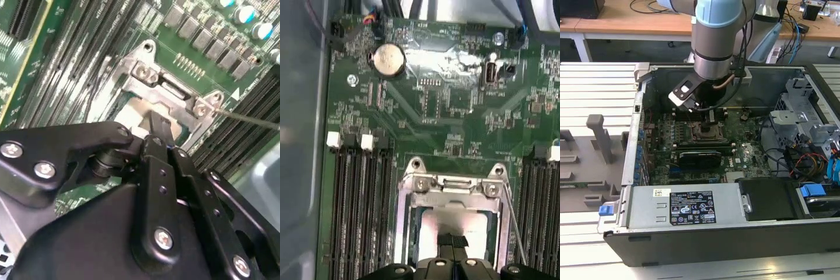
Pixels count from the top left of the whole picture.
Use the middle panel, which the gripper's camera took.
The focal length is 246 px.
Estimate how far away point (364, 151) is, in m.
0.16
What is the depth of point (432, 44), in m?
0.17
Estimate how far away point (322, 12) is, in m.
0.15
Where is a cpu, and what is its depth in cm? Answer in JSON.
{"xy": [474, 225], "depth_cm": 16.1}
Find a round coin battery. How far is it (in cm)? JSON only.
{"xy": [387, 59], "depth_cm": 15.9}
